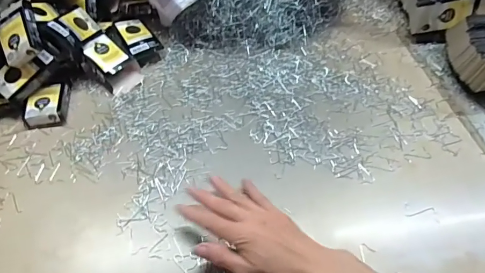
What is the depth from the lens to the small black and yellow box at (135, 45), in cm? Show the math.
Edges: (123, 20), (156, 62)
Real size across the view ≈ 9.0 cm
Size in pixels = sqrt((156 - 123)^2 + (62 - 20)^2) = 53 px
Focal length ≈ 380 px
Depth = focal length * real size / size in pixels = 380 * 9.0 / 53 = 64.5 cm
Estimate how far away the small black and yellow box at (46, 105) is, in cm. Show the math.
Edges: (24, 105), (68, 105)
Real size across the view ≈ 6.5 cm
Size in pixels = 68 - 24 = 44 px
Depth = focal length * real size / size in pixels = 380 * 6.5 / 44 = 56.1 cm
